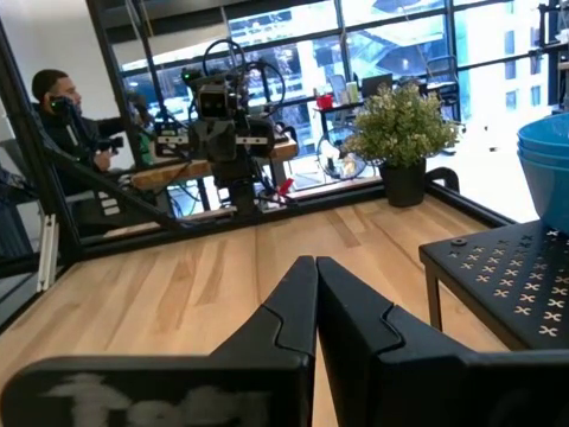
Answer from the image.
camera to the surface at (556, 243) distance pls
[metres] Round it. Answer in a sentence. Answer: The z-distance from the camera to the surface at (556, 243) is 0.22 metres.
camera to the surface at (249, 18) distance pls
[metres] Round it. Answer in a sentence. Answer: The z-distance from the camera to the surface at (249, 18) is 4.36 metres.
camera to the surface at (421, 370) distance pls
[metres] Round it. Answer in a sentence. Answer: The z-distance from the camera to the surface at (421, 370) is 0.05 metres.
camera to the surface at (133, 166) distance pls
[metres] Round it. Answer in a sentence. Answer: The z-distance from the camera to the surface at (133, 166) is 1.98 metres.
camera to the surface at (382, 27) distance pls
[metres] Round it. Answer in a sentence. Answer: The z-distance from the camera to the surface at (382, 27) is 4.32 metres.
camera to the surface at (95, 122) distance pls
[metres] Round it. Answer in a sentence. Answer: The z-distance from the camera to the surface at (95, 122) is 2.00 metres.
